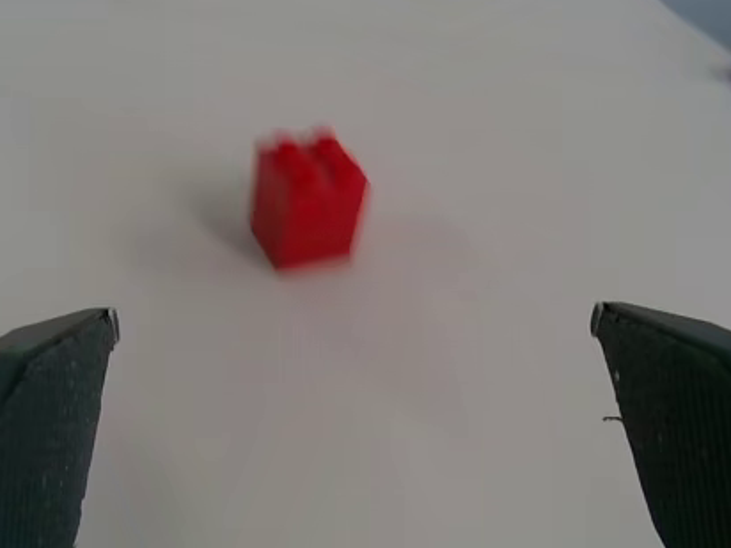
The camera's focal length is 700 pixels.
| camera-to-pixel x=13, y=343 distance (centimetres) | 7.6 |
| pixel x=290, y=304 depth estimate (centimetres) | 24.8 |
| measured distance pixel x=295, y=227 to pixel x=730, y=125 (centimetres) | 33.9 |
| farther of pixel x=721, y=382 and pixel x=327, y=153 | pixel x=327, y=153 |
